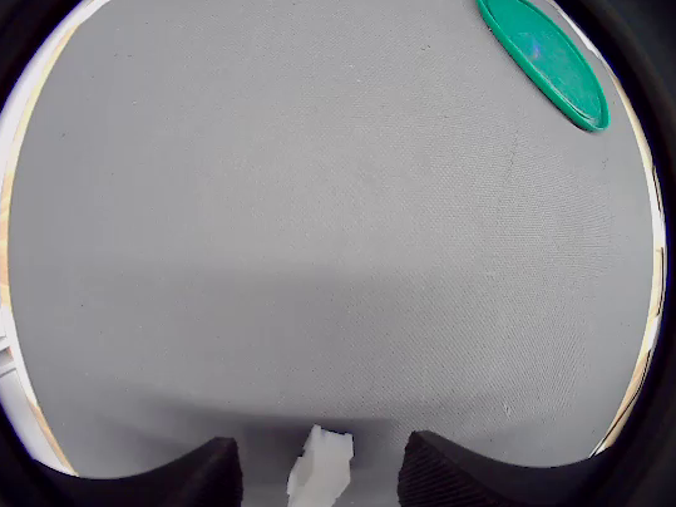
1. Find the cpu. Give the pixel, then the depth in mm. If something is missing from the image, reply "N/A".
N/A
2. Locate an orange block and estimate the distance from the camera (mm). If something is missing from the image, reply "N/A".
N/A
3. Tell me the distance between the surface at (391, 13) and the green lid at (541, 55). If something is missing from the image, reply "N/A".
64 mm or so.
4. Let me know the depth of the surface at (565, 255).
Looks like 90 mm.
